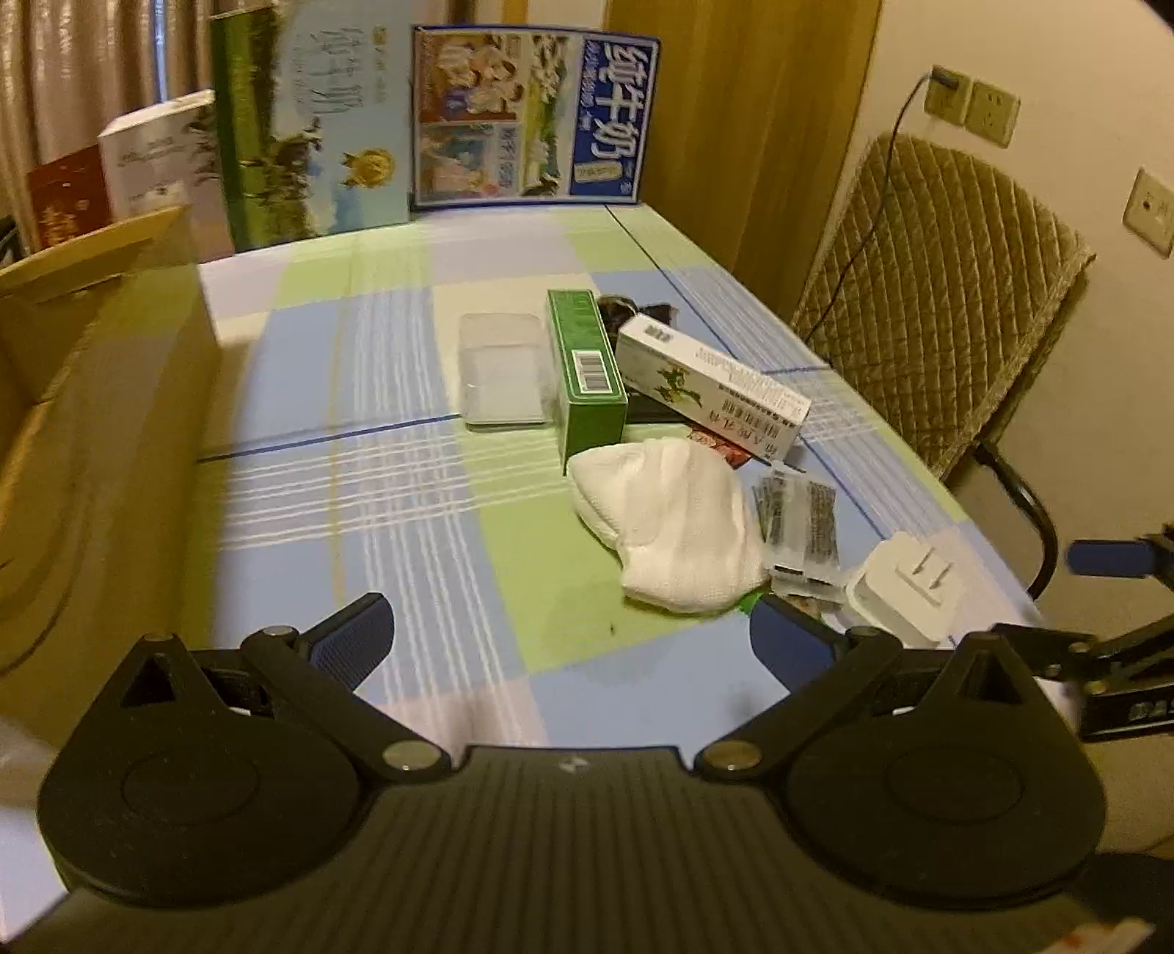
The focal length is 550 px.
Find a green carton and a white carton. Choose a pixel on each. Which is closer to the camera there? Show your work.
Green carton: pixel (593, 402), depth ≈ 27.5 cm
White carton: pixel (662, 362), depth ≈ 33.2 cm
Comparison: 27.5 < 33.2
Closer: green carton
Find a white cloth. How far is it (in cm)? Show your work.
Pixel: (666, 501)
Opposite edges: (637, 443), (703, 612)
Span in the image = √((703 − 637)² + (612 − 443)²) = 181 px
Actual span ≈ 8.5 cm
Depth = focal length × actual span ÷ span in the image = 550 × 8.5 ÷ 181 = 25.8 cm
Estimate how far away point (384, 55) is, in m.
0.401
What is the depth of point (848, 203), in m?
0.764
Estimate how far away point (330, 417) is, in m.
0.325
